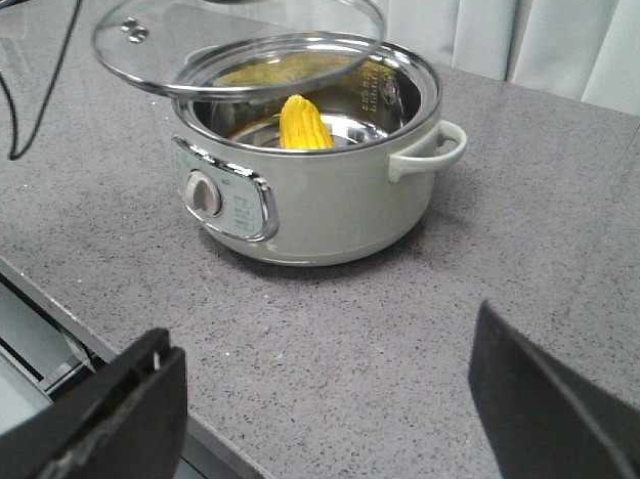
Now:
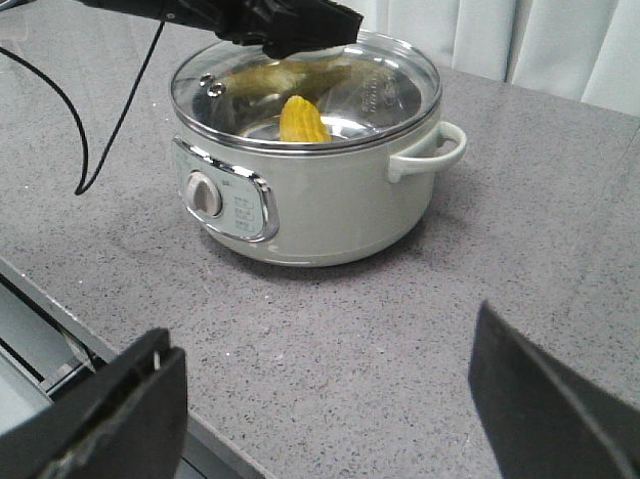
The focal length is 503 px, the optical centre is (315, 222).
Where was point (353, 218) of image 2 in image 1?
[353, 218]
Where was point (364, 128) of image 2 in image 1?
[363, 127]
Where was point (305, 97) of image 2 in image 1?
[305, 96]
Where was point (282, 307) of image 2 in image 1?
[281, 307]
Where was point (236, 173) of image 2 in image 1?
[235, 172]
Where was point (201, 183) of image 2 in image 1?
[200, 182]
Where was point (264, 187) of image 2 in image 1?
[264, 187]
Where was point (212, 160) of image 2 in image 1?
[211, 159]
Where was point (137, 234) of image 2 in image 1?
[137, 233]
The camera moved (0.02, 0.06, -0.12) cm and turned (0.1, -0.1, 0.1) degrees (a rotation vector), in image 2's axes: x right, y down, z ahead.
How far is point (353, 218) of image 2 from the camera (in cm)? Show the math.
Same point in image 1: (353, 218)
Lens distortion: small
With the camera's turn undone = (353, 218) rotated by (-0.1, 0.1, -0.1) degrees = (354, 219)
Parallax in x = 354 - 353 = 1 px, too small to triangulate
Depth: about 40.5 cm
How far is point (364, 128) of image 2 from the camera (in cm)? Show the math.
Same point in image 1: (363, 127)
Lens distortion: small
With the camera's turn undone = (363, 127) rotated by (-0.1, 0.1, -0.1) degrees = (364, 128)
Parallax in x = 364 - 364 = 0 px, too small to triangulate
Depth: about 54.1 cm
